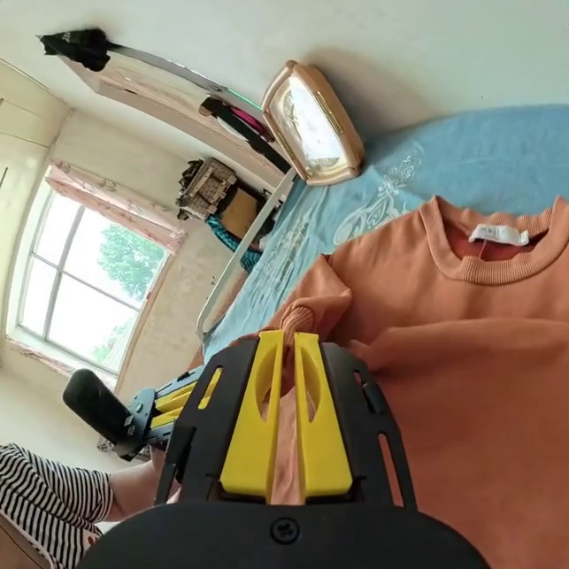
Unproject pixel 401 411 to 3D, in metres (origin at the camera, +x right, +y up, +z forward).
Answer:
(0.116, -0.119, 0.204)

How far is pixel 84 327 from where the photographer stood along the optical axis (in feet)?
9.565

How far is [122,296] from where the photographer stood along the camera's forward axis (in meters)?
3.028

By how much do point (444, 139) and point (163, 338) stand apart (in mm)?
3612

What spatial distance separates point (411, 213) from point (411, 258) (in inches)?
2.68

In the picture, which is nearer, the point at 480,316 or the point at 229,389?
the point at 229,389

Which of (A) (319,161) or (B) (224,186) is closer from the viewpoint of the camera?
(A) (319,161)

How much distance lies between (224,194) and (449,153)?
81.32 inches

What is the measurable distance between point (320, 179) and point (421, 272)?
63.9 centimetres

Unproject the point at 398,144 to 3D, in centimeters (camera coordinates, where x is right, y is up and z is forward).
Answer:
(26.8, 35.1, 52.9)

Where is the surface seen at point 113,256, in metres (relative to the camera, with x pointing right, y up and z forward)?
(-2.223, 0.471, 2.854)

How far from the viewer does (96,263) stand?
2795 millimetres

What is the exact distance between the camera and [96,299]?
2909 millimetres

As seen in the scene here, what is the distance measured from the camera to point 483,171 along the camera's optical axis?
27.8 centimetres

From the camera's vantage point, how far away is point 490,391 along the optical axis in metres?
0.148

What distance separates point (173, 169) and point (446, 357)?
3.325 meters

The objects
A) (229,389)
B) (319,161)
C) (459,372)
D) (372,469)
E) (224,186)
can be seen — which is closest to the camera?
(372,469)

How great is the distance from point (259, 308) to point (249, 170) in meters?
1.576

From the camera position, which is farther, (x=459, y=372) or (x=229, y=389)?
(x=459, y=372)

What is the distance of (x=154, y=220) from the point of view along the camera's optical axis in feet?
9.082

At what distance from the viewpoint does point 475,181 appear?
28.5 cm

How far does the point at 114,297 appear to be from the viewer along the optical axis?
2992mm

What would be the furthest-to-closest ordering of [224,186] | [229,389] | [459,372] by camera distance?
1. [224,186]
2. [459,372]
3. [229,389]
